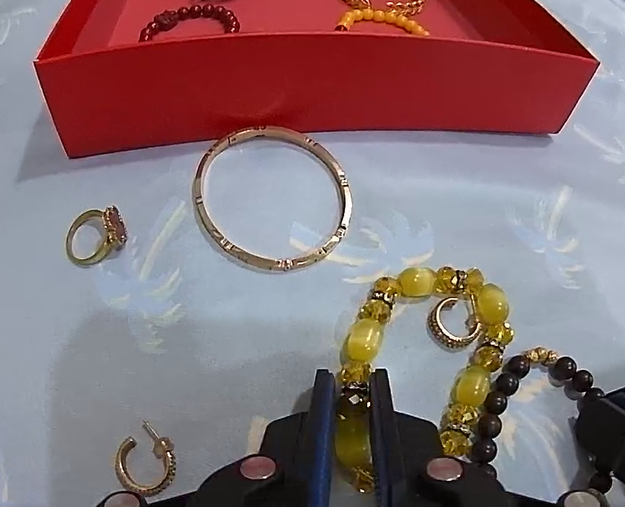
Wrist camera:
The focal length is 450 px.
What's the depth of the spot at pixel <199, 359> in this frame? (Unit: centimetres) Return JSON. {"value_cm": 12.8}
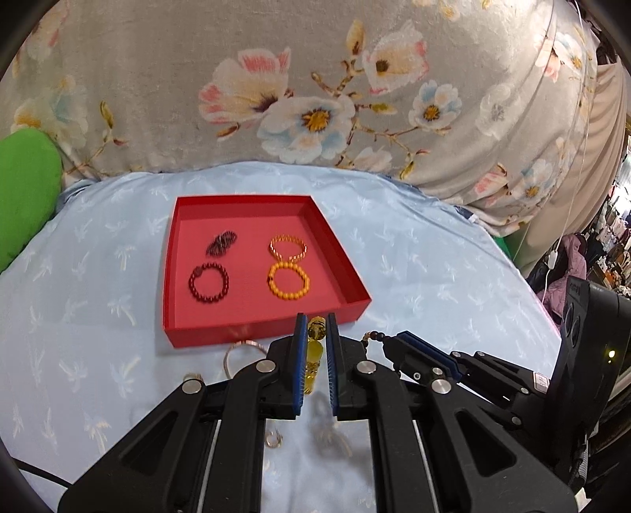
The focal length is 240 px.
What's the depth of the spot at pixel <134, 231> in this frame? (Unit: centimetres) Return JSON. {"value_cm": 31.1}
